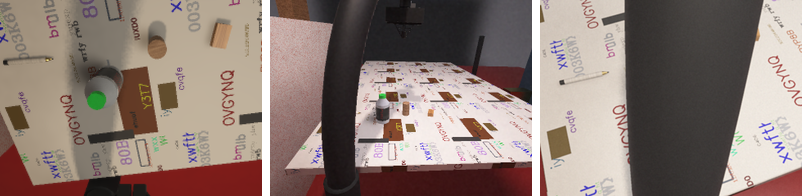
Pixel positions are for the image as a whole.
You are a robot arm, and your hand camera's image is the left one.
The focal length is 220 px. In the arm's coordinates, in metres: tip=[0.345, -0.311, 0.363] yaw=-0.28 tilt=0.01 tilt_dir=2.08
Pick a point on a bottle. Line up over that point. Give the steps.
Bottle: at (103, 87)
Spot straight below the gripper: (145, 62)
Gap right in the picture ~ -0.071 m
Gap up in the picture ~ -0.019 m
Picture right, in the arm's axes = (cos(yaw), sin(yaw)) = (cos(-0.28), sin(-0.28)) = (0.961, -0.276)
Picture up, in the arm's axes = (-sin(yaw), cos(yaw)) = (0.276, 0.961)
Move = gap right * picture right + gap up * picture up = -0.071 * (0.961, -0.276) + (-0.019) * (0.276, 0.961) = (-0.073, 0.001) m
Goal = tip + move = (0.345, -0.311) + (-0.073, 0.001) = (0.272, -0.310) m
Length of the move = sqrt((-0.073)**2 + 0.001**2) = 0.073 m
Lined up to begin with (within 0.02 m)? 0.073 >= 0.02, so no
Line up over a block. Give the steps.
Block: at (220, 35)
Spot straight below the gripper: (145, 62)
Gap right in the picture ~ 0.146 m
Gap up in the picture ~ 0.058 m
Picture right, in the arm's axes = (cos(yaw), sin(yaw)) = (cos(-0.28), sin(-0.28)) = (0.961, -0.276)
Picture up, in the arm's axes = (-sin(yaw), cos(yaw)) = (0.276, 0.961)
Move = gap right * picture right + gap up * picture up = 0.146 * (0.961, -0.276) + 0.058 * (0.276, 0.961) = (0.156, 0.015) m
Goal = tip + move = (0.345, -0.311) + (0.156, 0.015) = (0.501, -0.296) m
Length of the move = sqrt(0.156**2 + 0.015**2) = 0.157 m
Lined up to begin with (within 0.02 m)? 0.157 >= 0.02, so no
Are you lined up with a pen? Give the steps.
Pen: at (27, 61)
Spot straight below the gripper: (145, 62)
Gap right in the picture ~ -0.253 m
Gap up in the picture ~ 0.005 m
Picture right, in the arm's axes = (cos(yaw), sin(yaw)) = (cos(-0.28), sin(-0.28)) = (0.961, -0.276)
Picture up, in the arm's axes = (-sin(yaw), cos(yaw)) = (0.276, 0.961)
Move = gap right * picture right + gap up * picture up = -0.253 * (0.961, -0.276) + 0.005 * (0.276, 0.961) = (-0.242, 0.075) m
Goal = tip + move = (0.345, -0.311) + (-0.242, 0.075) = (0.103, -0.236) m
Length of the move = sqrt((-0.242)**2 + 0.075**2) = 0.253 m
Lined up (within 0.02 m)? 0.253 >= 0.02, so no
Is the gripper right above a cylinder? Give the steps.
Cylinder: at (157, 46)
Spot straight below the gripper: (145, 62)
Gap right in the picture ~ 0.022 m
Gap up in the picture ~ 0.044 m
Picture right, in the arm's axes = (cos(yaw), sin(yaw)) = (cos(-0.28), sin(-0.28)) = (0.961, -0.276)
Picture up, in the arm's axes = (-sin(yaw), cos(yaw)) = (0.276, 0.961)
Move = gap right * picture right + gap up * picture up = 0.022 * (0.961, -0.276) + 0.044 * (0.276, 0.961) = (0.033, 0.036) m
Goal = tip + move = (0.345, -0.311) + (0.033, 0.036) = (0.378, -0.275) m
Length of the move = sqrt(0.033**2 + 0.036**2) = 0.049 m
Lined up (within 0.02 m)? 0.049 >= 0.02, so no
